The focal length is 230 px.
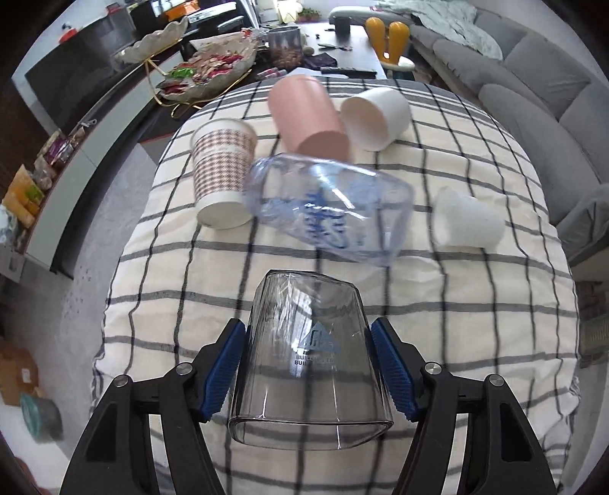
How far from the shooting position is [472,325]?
0.16m

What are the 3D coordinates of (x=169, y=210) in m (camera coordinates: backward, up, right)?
(-0.234, 0.059, -0.160)

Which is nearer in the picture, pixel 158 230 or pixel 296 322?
pixel 296 322

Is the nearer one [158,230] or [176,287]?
[176,287]

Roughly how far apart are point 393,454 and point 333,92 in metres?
0.45

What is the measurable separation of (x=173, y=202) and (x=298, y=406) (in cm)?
25.8

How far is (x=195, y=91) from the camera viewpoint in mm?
390

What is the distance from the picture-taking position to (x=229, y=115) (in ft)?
0.97

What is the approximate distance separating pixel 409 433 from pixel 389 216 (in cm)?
16.5

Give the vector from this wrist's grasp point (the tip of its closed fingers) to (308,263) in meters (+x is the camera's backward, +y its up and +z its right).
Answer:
(-0.067, 0.035, 0.000)

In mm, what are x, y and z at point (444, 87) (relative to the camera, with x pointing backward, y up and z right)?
(-1020, 1156, 907)

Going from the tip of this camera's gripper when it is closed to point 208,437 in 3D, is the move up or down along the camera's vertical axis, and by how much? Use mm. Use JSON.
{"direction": "down", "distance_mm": 110}

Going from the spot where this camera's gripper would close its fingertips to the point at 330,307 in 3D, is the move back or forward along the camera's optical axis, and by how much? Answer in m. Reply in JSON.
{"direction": "back", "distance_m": 0.023}

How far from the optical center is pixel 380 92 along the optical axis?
0.19 meters

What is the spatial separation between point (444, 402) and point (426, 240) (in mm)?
169

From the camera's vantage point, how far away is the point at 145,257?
0.697ft

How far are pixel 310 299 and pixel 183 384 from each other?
6.6cm

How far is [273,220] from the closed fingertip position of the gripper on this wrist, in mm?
80

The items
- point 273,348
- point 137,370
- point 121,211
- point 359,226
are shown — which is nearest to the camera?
point 273,348

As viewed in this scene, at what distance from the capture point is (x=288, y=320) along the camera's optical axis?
0.326ft

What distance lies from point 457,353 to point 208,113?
0.46 metres

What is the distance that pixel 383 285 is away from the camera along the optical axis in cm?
18.1

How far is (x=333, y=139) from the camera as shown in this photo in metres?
0.19

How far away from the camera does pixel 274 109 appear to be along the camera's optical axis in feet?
0.71

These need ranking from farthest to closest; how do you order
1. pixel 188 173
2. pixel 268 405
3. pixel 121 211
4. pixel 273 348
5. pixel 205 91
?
pixel 121 211
pixel 205 91
pixel 188 173
pixel 273 348
pixel 268 405

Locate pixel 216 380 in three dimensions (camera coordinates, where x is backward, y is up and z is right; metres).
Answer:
(-0.070, -0.041, -0.032)

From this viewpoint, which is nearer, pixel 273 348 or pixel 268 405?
pixel 268 405
